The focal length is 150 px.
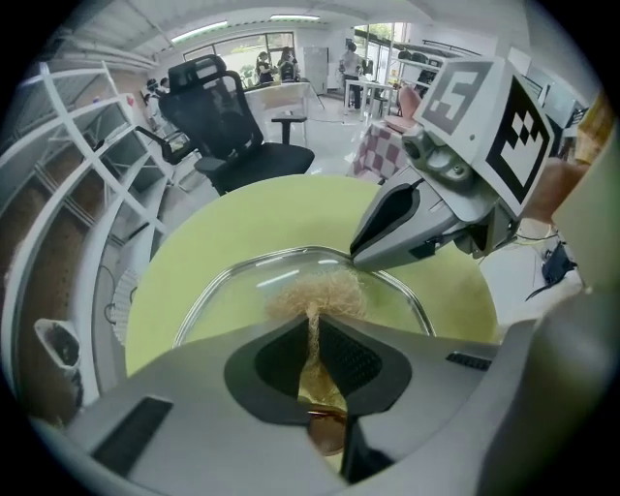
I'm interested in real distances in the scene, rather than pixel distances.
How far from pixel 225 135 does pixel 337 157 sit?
1404 mm

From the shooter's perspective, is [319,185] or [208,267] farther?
[319,185]

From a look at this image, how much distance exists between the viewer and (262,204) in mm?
224

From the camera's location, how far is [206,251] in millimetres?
185

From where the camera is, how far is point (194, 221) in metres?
0.213

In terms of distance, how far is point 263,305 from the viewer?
0.152 meters

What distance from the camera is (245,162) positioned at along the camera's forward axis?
812 mm

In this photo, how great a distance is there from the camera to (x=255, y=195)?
0.236m

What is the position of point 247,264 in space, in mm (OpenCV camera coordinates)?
(-78, 26, 170)

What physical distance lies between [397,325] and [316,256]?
0.124 metres

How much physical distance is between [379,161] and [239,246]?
2.596ft

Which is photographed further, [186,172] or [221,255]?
[186,172]

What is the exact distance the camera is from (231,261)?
178mm

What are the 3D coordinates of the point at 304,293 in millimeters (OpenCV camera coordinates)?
(-5, 40, 115)

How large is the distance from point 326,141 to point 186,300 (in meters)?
2.429

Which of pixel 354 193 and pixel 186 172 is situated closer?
pixel 354 193

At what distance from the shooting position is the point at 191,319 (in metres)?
0.135

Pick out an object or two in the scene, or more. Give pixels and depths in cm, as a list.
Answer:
- lid (238, 296): 15.6 cm
- scrubber (315, 294): 11.3 cm
